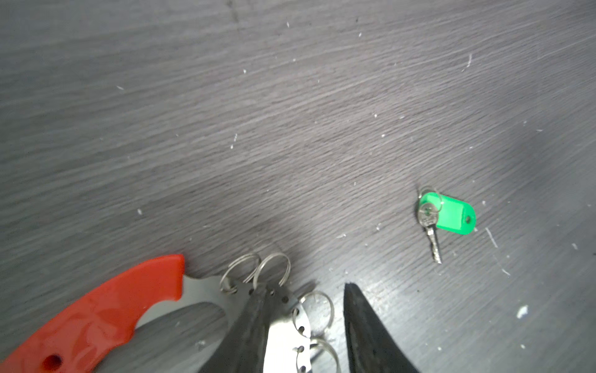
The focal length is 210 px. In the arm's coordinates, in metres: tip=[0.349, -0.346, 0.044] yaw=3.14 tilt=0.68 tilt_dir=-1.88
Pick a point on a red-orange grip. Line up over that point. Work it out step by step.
Red-orange grip: at (71, 343)
Spot straight below the gripper: (291, 280)
Error right in the picture ≈ -0.098 m
Error up in the picture ≈ -0.016 m
Picture right, in the arm's axes = (cos(yaw), sin(yaw)) = (cos(3.14), sin(3.14)) = (-1.000, 0.002)
Picture up, in the arm's axes = (-sin(yaw), cos(yaw)) = (-0.002, -1.000)
Move = error right * picture right + error up * picture up = -0.098 * (-1.000, 0.002) + (-0.016) * (-0.002, -1.000) = (0.098, 0.016) m
Target = tip + move = (0.349, -0.346) + (0.098, 0.016) = (0.447, -0.330) m
Distance to move = sqrt(0.098^2 + 0.016^2) = 0.099 m
Already lined up (within 0.02 m)? 0.099 >= 0.02, so no
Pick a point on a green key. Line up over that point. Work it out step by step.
Green key: at (456, 213)
Spot straight below the gripper: (291, 280)
Error right in the picture ≈ 0.120 m
Error up in the picture ≈ 0.036 m
Picture right, in the arm's axes = (cos(yaw), sin(yaw)) = (cos(3.14), sin(3.14)) = (-1.000, 0.002)
Picture up, in the arm's axes = (-sin(yaw), cos(yaw)) = (-0.002, -1.000)
Move = error right * picture right + error up * picture up = 0.120 * (-1.000, 0.002) + 0.036 * (-0.002, -1.000) = (-0.120, -0.036) m
Target = tip + move = (0.349, -0.346) + (-0.120, -0.036) = (0.229, -0.382) m
Distance to move = sqrt((-0.120)^2 + (-0.036)^2) = 0.125 m
Already lined up (within 0.02 m)? 0.125 >= 0.02, so no
